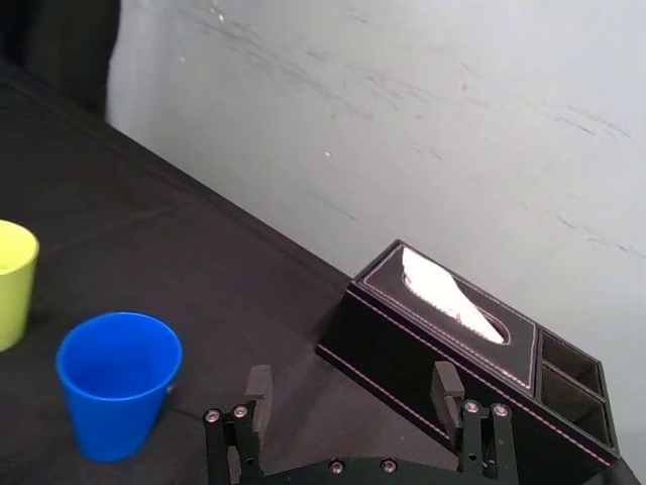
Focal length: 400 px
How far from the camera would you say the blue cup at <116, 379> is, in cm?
27.4

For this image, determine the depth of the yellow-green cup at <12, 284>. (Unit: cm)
25.5

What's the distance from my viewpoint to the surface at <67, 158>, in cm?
51.8

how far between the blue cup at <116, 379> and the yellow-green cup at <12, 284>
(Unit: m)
0.091

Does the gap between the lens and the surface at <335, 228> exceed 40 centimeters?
yes

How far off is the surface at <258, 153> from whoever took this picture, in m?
0.847

